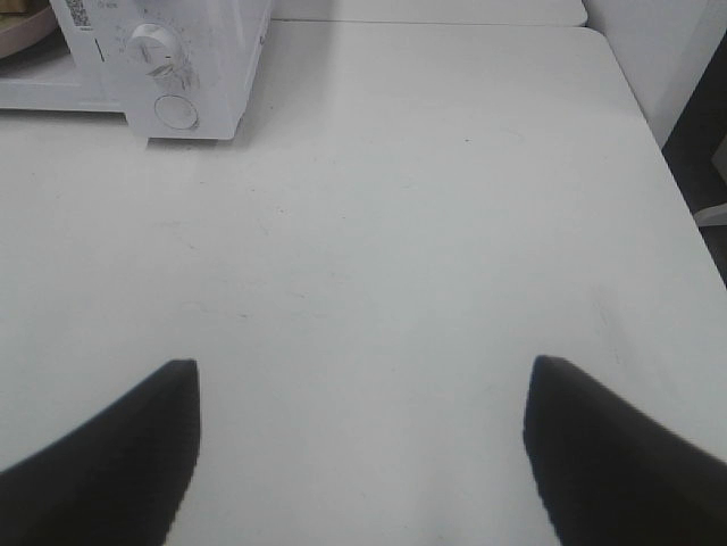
To centre the round button located at (175, 110) by trimming the frame, which side should I trim, right or left? right
If the camera wanted to lean toward the round button located at (175, 110), which way would it lean, right or left? left
Would turning the camera left swing it toward or away from the microwave located at (170, 63)? toward
